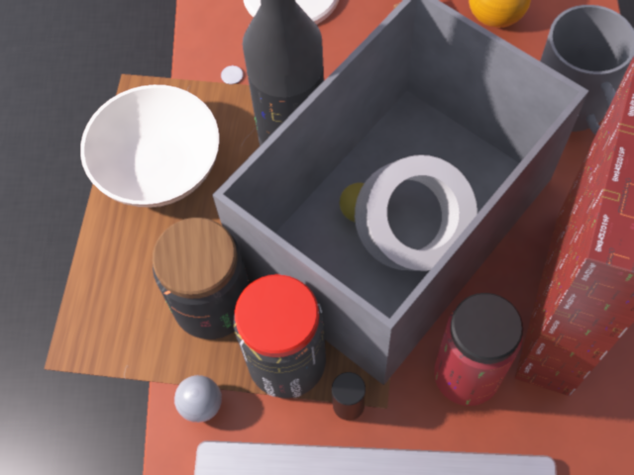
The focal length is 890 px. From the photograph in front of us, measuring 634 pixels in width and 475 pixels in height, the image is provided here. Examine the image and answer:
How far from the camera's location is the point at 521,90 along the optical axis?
0.881 m

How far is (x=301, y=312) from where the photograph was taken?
2.516 feet

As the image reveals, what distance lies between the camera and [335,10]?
3.568 ft

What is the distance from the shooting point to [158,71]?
187.0 centimetres

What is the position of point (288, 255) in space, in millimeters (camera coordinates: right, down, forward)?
(-25, 16, 771)

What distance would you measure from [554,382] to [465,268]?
13.9 centimetres

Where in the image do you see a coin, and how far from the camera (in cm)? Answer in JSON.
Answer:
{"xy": [232, 75], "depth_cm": 104.7}

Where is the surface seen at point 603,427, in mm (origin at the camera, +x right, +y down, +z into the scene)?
(279, 185, 860)

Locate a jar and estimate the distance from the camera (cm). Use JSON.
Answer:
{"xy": [477, 348], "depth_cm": 74.3}

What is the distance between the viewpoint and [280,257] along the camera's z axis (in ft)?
2.598

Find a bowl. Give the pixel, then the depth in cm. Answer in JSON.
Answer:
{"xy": [150, 145], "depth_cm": 100.7}

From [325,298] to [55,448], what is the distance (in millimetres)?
930

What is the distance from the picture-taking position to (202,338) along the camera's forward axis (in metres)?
0.904

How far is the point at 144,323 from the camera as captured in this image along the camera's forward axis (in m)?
0.920

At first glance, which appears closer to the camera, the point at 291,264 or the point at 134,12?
the point at 291,264

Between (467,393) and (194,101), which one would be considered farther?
(194,101)

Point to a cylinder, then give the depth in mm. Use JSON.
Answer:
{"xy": [348, 396], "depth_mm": 818}

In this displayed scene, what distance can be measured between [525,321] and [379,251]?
17.0cm

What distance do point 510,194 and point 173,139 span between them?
1.311 ft

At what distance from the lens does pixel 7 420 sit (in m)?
1.561

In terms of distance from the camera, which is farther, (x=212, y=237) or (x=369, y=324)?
(x=212, y=237)
